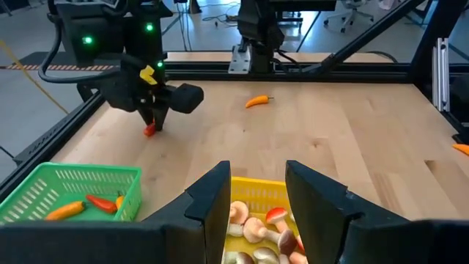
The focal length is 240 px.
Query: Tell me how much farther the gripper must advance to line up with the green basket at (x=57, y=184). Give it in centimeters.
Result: That'd be 20 centimeters.
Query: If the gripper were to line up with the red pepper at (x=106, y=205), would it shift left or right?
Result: left
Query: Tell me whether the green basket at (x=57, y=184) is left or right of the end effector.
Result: Looks like left.
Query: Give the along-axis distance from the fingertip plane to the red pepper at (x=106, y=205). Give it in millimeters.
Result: Estimated 170 millimeters.
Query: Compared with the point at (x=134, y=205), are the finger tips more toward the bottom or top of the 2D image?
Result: The finger tips are closer to the top edge than the point at (x=134, y=205).
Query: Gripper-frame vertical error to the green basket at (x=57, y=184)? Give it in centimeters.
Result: You'd move 13 centimeters down.
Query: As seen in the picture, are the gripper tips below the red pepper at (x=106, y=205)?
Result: No.
